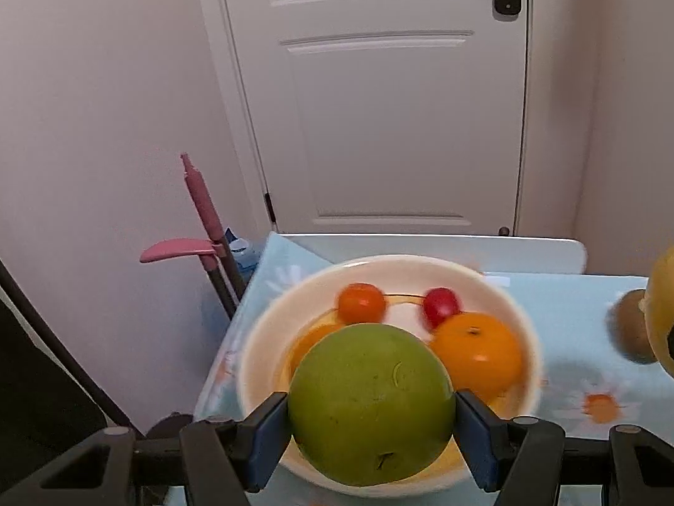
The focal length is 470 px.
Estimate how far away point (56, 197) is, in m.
0.645
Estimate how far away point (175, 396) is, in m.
1.048
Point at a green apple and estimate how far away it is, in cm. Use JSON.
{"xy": [370, 396], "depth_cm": 12.6}
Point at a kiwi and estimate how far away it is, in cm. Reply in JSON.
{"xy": [629, 331], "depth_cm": 31.7}
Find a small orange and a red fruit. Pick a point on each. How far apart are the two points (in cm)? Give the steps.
Small orange: pixel (478, 351), depth ≈ 28.0 cm
Red fruit: pixel (440, 303), depth ≈ 34.5 cm
Difference in the image plane ≈ 3.2 cm
Depth difference = 34.5 - 28.0 = 6.5 cm
Total distance = sqrt(difference in the image plane^2 + depth difference^2) = sqrt(3.2^2 + 6.5^2) = 7.2 cm
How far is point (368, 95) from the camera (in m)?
1.172
